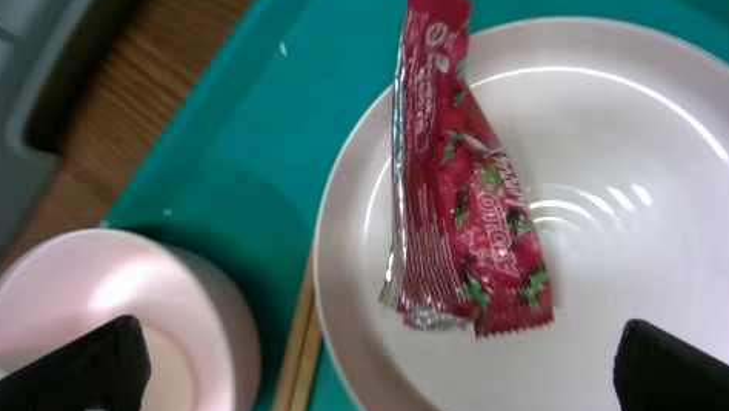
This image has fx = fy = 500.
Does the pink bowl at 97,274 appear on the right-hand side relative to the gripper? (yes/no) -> No.
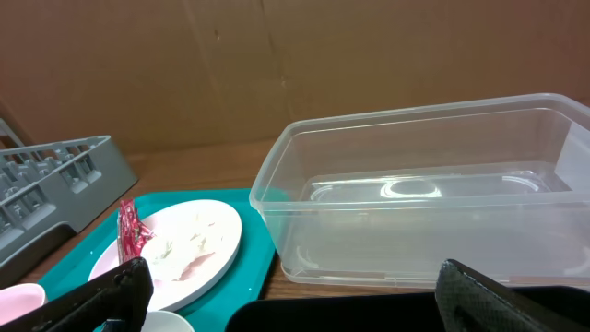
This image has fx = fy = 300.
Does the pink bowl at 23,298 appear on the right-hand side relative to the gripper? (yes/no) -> No.
